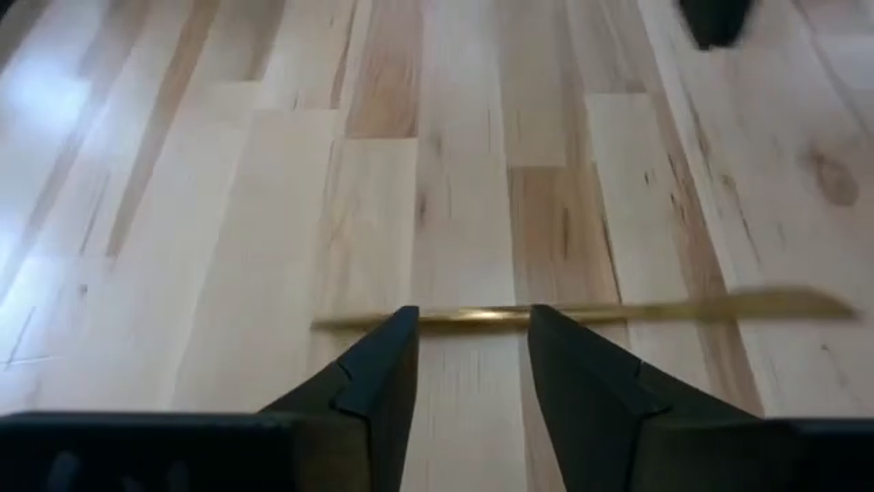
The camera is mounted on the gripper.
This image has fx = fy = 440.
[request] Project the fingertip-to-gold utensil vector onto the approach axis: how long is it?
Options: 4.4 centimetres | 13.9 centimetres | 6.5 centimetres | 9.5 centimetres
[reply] 6.5 centimetres
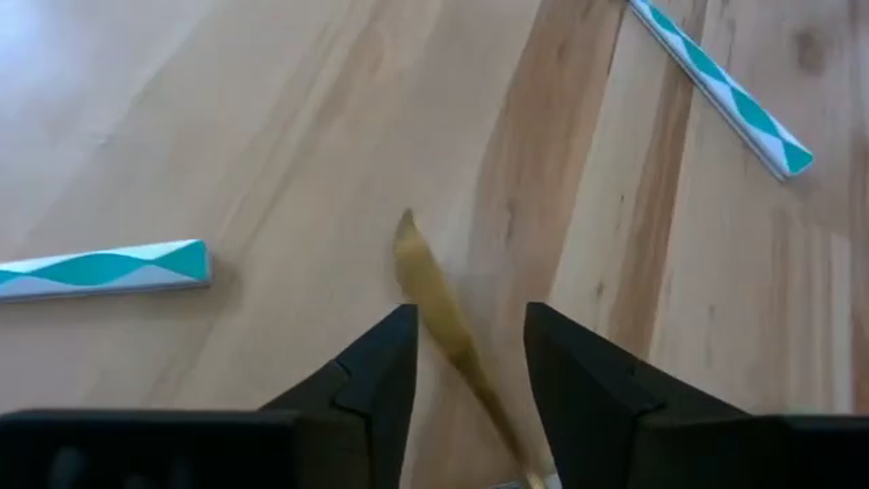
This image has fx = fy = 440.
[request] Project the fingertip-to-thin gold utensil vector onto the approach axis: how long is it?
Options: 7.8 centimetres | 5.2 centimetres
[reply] 5.2 centimetres
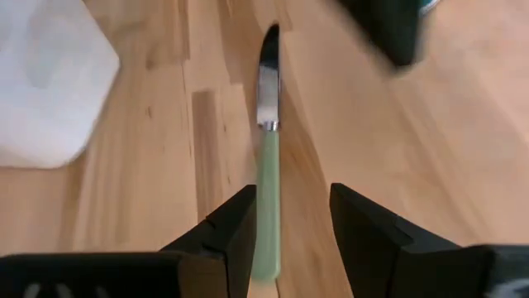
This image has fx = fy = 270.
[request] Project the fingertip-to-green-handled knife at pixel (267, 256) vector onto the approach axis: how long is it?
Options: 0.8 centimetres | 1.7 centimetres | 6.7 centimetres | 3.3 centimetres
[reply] 3.3 centimetres
